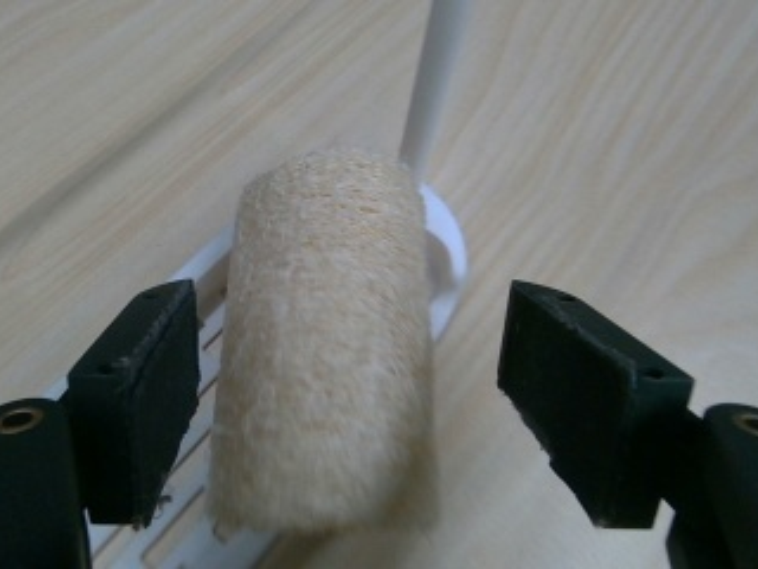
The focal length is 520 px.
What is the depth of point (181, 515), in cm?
13.0
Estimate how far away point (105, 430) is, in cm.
6.8
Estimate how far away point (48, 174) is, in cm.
17.9
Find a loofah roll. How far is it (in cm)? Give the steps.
Position in the image: (325, 344)
Edges: (317, 529), (334, 150)
Span in pixels = √((334 - 317)² + (529 - 150)²) = 379 px
True span ≈ 7.7 cm
Depth = focal length × true span / span in pixels = 520 × 7.7 / 379 = 10.6 cm
